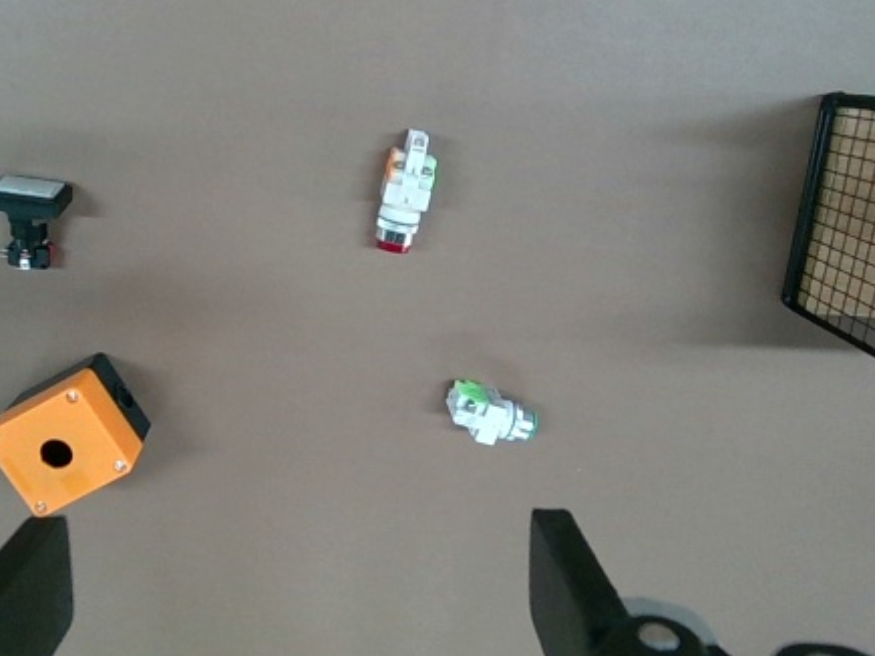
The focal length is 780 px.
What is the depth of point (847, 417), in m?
0.601
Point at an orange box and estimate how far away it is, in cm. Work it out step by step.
Position in the image: (69, 437)
Endpoints: (39, 384), (95, 489)
Apparent span = √((95 − 39)² + (489 − 384)²) = 119 px
Actual span ≈ 8.1 cm
Depth = focal length × actual span / apparent span = 780 × 8.1 / 119 = 53.1 cm
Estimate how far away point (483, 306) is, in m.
0.571
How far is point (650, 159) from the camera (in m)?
0.548
